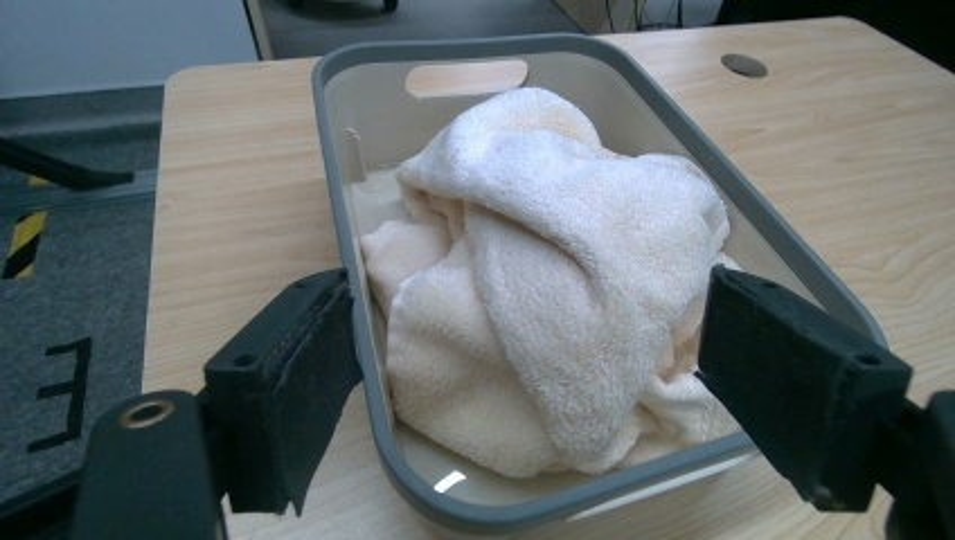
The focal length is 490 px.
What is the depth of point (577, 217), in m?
0.17
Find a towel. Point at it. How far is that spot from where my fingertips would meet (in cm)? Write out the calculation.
Where the fingertips would meet: at (519, 302), depth ≈ 11.4 cm
Towel: at (539, 275), depth ≈ 17.4 cm
Forward = object depth - fingertip depth = 17.4 - 11.4 = 6.0 cm
Right of the fingertips ≈ 1.2 cm
Down from the fingertips ≈ -0.6 cm
Total distance = √(forward² + right² + down²) = √(6.0² + 1.2² + (-0.6)²) = 6.1 cm
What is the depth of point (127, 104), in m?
1.25
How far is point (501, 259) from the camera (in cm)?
18.5
